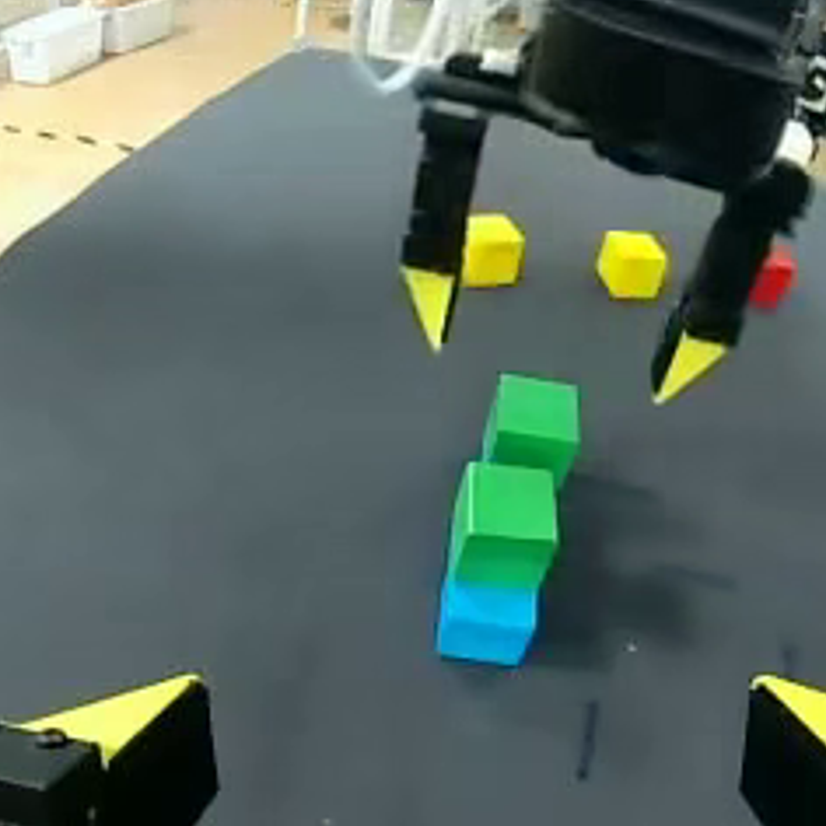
If a robot told to pick up whichever of the yellow cube located at (635, 264) or the blue cube located at (488, 628) is on the left grabbed the wrong one, which did it grab? the yellow cube
For a vector drawn from the blue cube located at (488, 628) to the yellow cube located at (635, 264) in image coordinates, does its horizontal component point right or left? right
If a grayscale depth render shows close things white and distant things black, which would be whiter, the yellow cube located at (635, 264) or the green cube located at (502, 516)? the green cube
